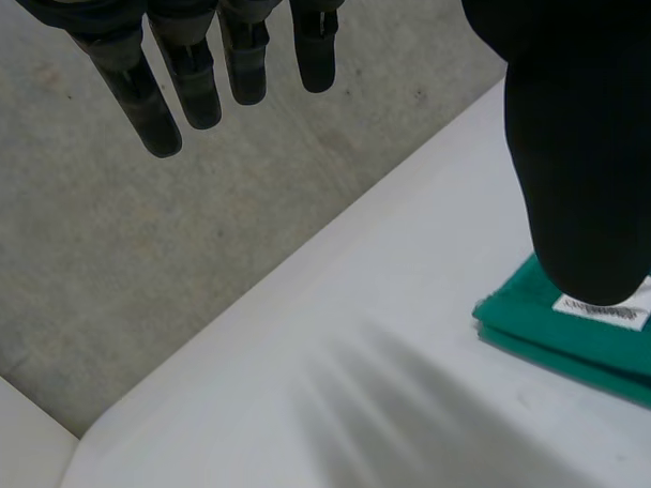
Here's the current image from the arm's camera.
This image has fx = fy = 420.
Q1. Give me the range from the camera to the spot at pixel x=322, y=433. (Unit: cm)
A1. 28 cm

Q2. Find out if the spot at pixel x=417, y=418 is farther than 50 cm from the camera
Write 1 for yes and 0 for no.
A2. 0

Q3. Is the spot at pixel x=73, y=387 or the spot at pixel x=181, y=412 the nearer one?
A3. The spot at pixel x=181, y=412

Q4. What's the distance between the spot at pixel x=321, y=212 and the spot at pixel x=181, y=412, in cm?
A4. 38 cm

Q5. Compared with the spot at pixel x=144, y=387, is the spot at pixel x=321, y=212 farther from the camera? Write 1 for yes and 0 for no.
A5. 1

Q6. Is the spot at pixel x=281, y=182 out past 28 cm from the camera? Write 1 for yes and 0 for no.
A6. 1

